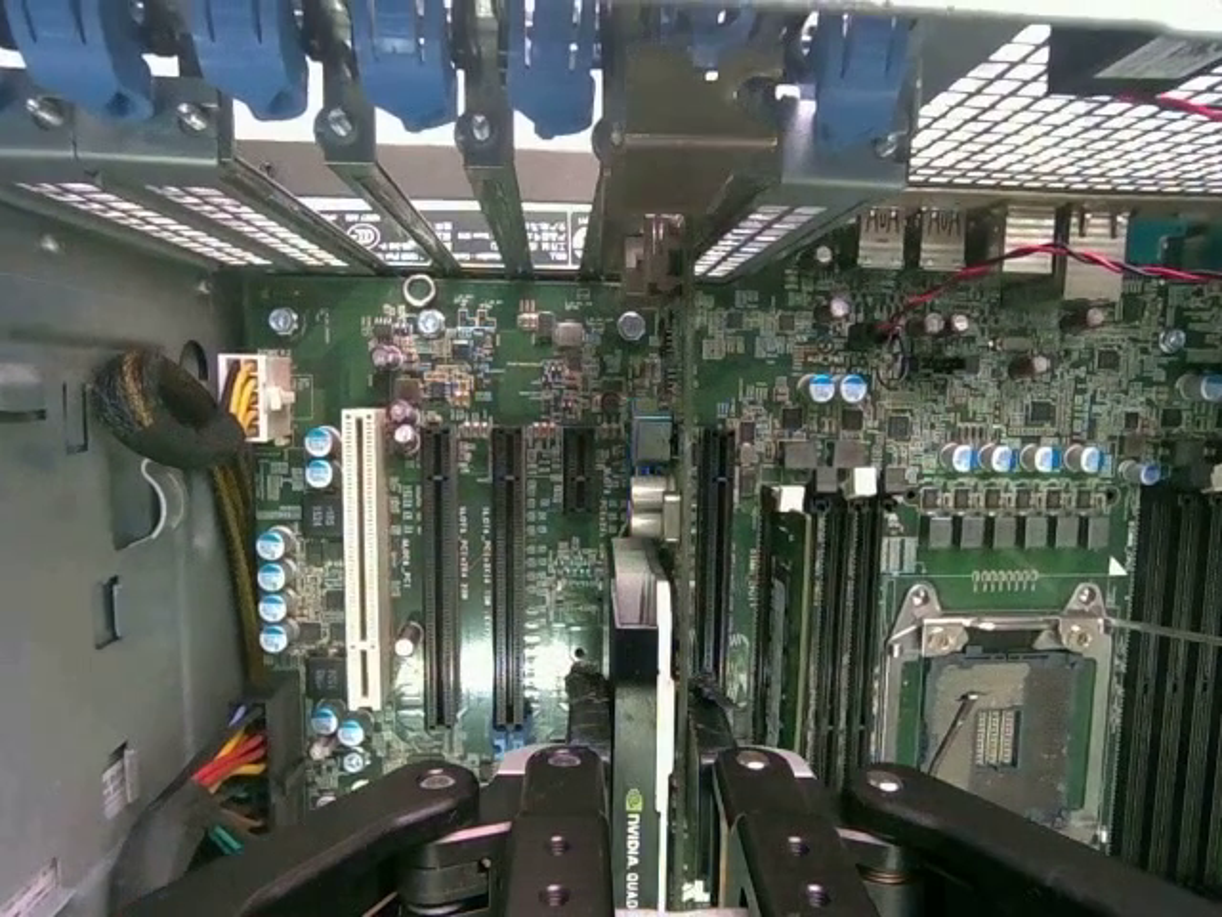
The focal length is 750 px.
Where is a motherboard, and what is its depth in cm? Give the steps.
Position in the image: (884, 491)
Endpoints: (257, 513), (1138, 560)
Size in the image = √((1138 - 257)² + (560 - 513)²) = 882 px
Actual size ≈ 27.6 cm
Distance = focal length × actual size / size in the image = 750 × 27.6 / 882 = 23.5 cm
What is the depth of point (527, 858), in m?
0.081
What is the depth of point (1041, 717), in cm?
24.2
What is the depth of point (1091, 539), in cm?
23.2
